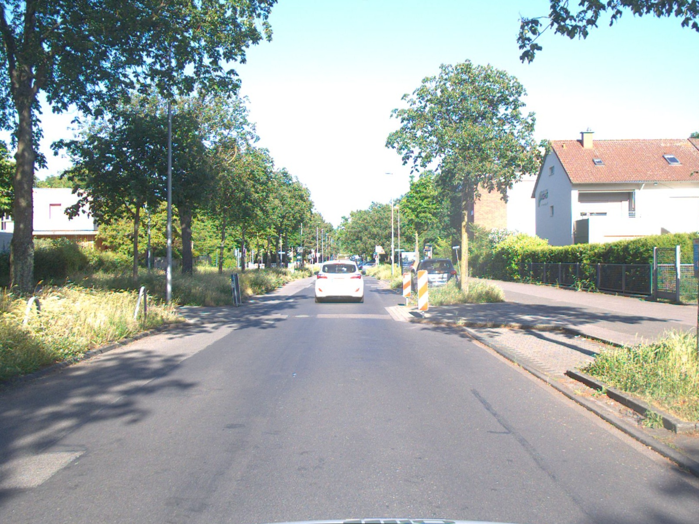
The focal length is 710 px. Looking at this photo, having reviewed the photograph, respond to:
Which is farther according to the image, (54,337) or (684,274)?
(684,274)

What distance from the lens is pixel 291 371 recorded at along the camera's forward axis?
9686 millimetres

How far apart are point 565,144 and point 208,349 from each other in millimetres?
41271

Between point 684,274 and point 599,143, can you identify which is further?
point 599,143

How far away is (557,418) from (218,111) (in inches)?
1021

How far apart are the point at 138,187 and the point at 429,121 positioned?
9.75 metres

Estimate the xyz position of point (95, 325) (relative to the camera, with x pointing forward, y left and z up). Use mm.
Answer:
(14024, 5002, -1189)

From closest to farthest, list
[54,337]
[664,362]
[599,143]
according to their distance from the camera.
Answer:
[664,362], [54,337], [599,143]

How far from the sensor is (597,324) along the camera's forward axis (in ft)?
49.5

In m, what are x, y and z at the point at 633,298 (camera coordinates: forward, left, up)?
(21.90, -8.88, -1.10)

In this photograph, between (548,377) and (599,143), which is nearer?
(548,377)

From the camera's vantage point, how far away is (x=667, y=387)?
7.55 metres

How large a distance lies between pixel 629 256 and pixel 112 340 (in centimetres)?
1802

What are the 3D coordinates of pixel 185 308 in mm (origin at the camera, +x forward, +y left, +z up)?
(21902, 5064, -1357)

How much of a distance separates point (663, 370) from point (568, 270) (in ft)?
81.3

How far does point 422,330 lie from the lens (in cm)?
1547

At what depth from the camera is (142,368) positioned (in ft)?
34.0

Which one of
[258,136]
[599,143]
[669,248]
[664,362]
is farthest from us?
[599,143]

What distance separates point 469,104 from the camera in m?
25.5

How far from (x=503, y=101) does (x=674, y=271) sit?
25.5ft

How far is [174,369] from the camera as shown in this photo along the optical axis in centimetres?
1014

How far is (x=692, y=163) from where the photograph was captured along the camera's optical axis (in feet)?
150

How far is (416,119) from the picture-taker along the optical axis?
83.9 ft
